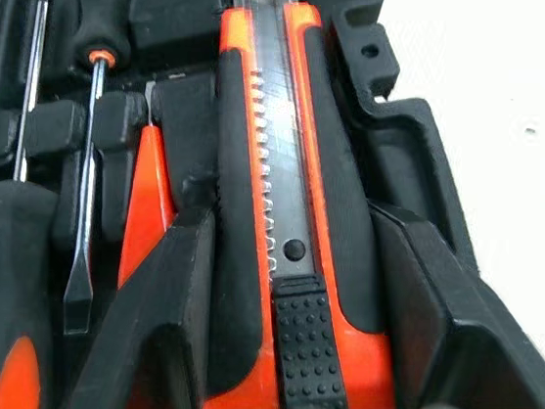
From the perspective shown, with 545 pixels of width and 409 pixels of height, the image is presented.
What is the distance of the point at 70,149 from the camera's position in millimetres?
118

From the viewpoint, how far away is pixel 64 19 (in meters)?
0.146

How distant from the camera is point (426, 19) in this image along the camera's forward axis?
5.72 inches

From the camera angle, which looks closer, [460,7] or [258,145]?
[258,145]

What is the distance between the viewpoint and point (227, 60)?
115 millimetres

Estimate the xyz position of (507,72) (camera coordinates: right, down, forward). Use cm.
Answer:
(8.0, -4.5, 13.2)

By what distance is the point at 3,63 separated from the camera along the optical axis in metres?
0.134

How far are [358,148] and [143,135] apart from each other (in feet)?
0.210

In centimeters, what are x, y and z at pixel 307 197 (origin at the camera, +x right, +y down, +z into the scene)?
(0.9, -0.2, 9.7)

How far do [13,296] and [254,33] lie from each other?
0.336 ft

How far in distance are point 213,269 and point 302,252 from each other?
0.021m

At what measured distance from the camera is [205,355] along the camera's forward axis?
0.075 meters

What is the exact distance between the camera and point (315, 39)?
0.384 ft

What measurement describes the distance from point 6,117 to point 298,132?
97mm

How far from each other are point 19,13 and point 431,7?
6.37 inches

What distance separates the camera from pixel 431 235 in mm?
82

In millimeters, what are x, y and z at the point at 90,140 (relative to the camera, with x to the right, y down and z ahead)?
(-57, -20, 119)

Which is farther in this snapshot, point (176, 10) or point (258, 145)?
point (176, 10)

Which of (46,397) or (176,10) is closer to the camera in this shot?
(46,397)

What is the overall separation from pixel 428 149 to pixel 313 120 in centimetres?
3.0

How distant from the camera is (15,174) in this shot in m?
0.116
